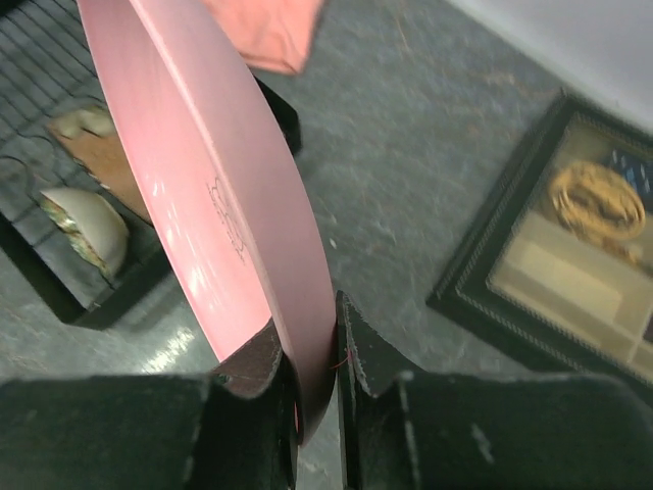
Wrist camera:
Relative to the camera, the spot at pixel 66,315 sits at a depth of 35 cm.
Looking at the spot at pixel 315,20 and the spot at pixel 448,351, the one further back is the spot at pixel 315,20.
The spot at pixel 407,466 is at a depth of 4 cm.
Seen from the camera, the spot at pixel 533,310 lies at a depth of 33 cm.
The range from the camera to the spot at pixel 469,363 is 39 cm.
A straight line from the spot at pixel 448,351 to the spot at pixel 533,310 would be 10 cm long.
